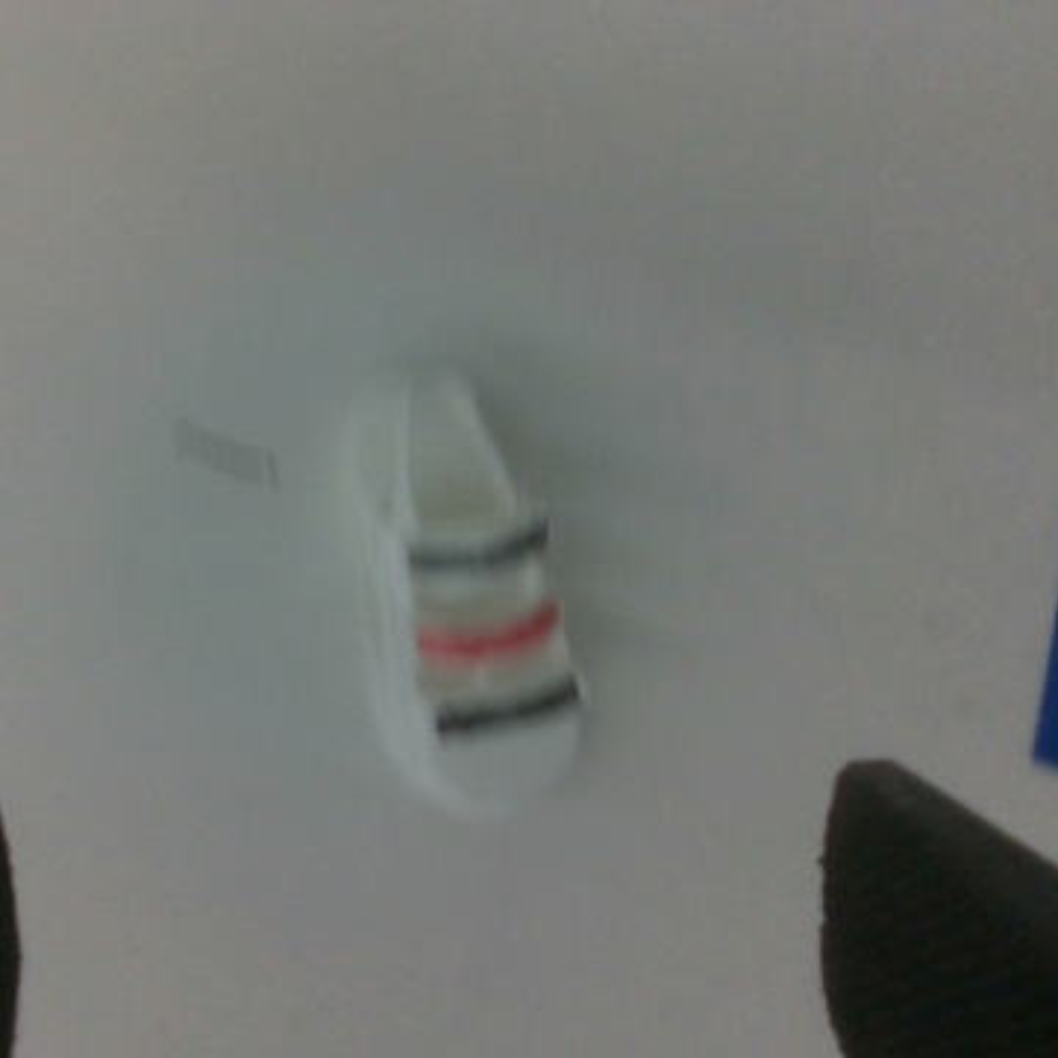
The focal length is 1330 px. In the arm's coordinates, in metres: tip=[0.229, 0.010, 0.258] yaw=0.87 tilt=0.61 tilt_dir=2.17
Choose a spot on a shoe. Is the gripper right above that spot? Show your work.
Shoe: at (462, 624)
Going straight down, the gripper lands at: (243, 833)
Error right in the image: about 0.055 m
Error up in the image: about 0.049 m
Image right, in the arm's axes = (cos(yaw), sin(yaw)) = (cos(0.87), sin(0.87)) = (0.645, 0.764)
Image up, in the arm's axes = (-sin(yaw), cos(yaw)) = (-0.764, 0.645)
Move = error right * image right + error up * image up = 0.055 * (0.645, 0.764) + 0.049 * (-0.764, 0.645) = (-0.002, 0.074) m
Goal = tip + move = (0.229, 0.010) + (-0.002, 0.074) = (0.227, 0.084) m
Distance to move = sqrt((-0.002)^2 + 0.074^2) = 0.074 m
Lined up (within 0.02 m)? 0.074 >= 0.02, so no
